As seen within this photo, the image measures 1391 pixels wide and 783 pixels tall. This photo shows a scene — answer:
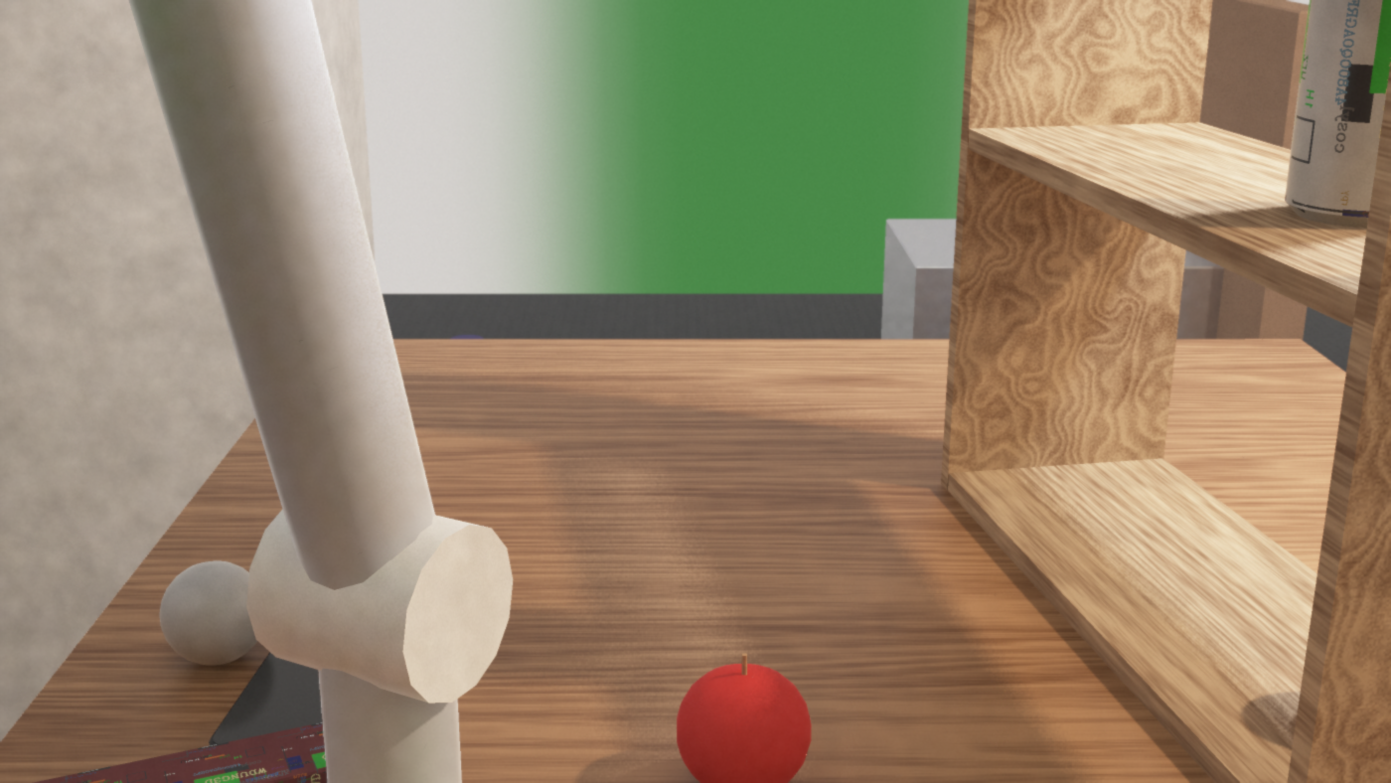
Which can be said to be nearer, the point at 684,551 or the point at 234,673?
the point at 234,673

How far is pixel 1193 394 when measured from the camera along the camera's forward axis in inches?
51.14

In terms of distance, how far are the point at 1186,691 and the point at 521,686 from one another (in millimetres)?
350

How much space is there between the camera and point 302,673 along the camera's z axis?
0.821 meters

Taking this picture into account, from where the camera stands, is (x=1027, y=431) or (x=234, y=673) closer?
(x=234, y=673)

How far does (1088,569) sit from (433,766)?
0.487 m

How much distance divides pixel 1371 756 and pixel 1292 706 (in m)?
0.120

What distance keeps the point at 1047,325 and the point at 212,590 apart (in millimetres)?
582

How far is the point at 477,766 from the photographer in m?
0.750

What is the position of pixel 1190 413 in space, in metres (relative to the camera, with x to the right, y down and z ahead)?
(0.405, 0.018, 1.253)

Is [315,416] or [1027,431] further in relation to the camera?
[1027,431]

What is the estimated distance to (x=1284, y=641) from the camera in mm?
848

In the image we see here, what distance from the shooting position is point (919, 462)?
3.758 ft

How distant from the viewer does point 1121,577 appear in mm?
925

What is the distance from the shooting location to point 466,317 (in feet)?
16.482

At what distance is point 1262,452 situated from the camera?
116.8cm

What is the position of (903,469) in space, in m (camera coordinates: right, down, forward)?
(0.154, 0.058, 1.132)

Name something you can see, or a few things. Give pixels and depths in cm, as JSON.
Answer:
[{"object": "ball", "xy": [208, 613], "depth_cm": 81.6}]
